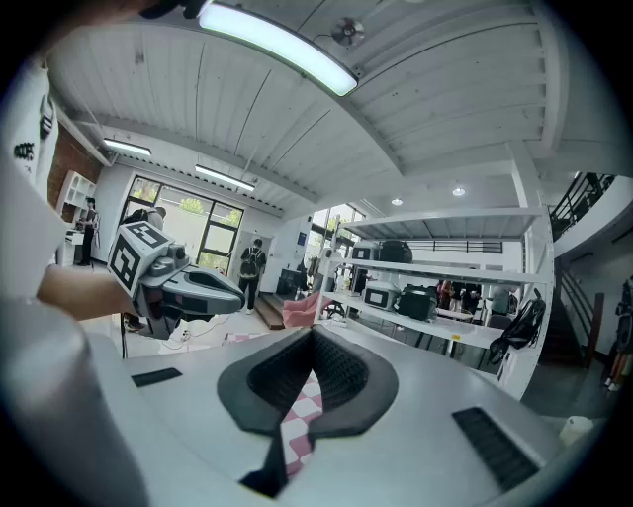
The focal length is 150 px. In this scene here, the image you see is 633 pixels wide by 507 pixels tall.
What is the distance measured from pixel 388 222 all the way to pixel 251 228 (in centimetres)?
394.4

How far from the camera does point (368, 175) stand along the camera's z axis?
2.222m

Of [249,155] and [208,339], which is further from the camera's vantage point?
[249,155]

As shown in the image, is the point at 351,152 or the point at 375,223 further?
the point at 351,152

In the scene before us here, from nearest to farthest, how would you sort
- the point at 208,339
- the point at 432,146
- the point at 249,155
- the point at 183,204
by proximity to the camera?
the point at 432,146, the point at 208,339, the point at 249,155, the point at 183,204

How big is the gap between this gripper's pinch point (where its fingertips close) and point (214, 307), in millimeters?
130

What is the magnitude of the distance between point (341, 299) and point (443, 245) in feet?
18.952

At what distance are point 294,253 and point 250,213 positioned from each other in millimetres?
1937

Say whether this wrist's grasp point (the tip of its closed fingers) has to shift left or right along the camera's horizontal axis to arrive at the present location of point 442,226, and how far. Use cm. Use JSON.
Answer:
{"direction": "right", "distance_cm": 118.2}

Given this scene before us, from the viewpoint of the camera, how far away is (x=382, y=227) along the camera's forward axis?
1565 millimetres

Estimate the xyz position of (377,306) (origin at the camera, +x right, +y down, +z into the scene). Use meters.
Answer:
(0.586, 0.523, 1.278)

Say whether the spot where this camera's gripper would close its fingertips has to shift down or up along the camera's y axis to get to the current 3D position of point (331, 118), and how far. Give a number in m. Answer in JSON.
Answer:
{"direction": "up", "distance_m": 1.530}

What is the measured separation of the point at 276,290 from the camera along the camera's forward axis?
454.9cm

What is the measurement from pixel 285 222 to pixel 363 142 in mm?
3734

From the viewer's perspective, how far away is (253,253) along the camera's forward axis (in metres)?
3.006

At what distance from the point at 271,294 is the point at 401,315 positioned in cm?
397.5

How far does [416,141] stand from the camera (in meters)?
1.315

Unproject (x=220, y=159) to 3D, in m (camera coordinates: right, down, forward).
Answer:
(-1.607, -1.541, 2.069)

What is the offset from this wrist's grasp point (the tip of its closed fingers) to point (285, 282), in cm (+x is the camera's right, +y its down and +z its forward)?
(-90.5, 96.9, 448.0)

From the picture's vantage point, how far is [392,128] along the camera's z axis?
1279 mm

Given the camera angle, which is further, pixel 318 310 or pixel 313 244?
pixel 313 244

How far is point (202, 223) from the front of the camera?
3.654 metres

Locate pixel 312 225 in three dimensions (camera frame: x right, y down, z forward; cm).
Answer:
(-8.7, -95.4, 563.5)

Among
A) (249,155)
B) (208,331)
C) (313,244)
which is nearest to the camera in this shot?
(208,331)

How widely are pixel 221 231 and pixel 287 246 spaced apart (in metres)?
2.145

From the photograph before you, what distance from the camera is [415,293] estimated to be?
1.068 meters

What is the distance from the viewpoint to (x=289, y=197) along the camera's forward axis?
3769mm
